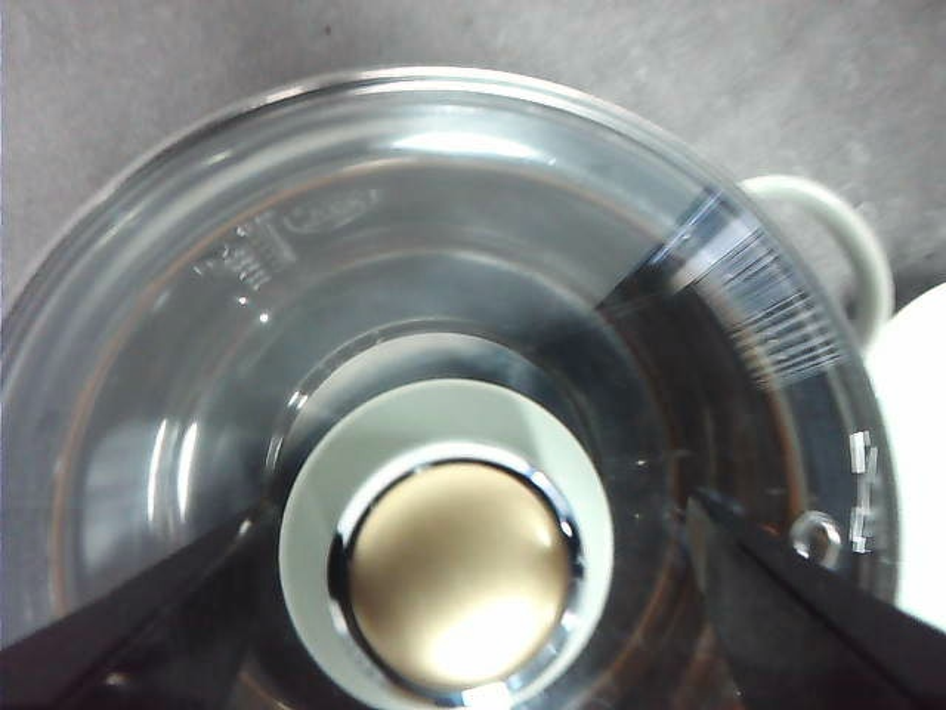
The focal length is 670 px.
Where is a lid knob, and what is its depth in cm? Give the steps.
Position in the image: (451, 568)
Endpoints: (376, 657), (538, 495)
Apparent span = sqrt((538 - 376)^2 + (657 - 495)^2) = 229 px
Actual span: about 3.9 cm
Depth = focal length * actual span / apparent span = 670 * 3.9 / 229 = 11.4 cm
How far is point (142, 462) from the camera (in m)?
0.208
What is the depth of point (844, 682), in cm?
7.9
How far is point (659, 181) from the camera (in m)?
0.187
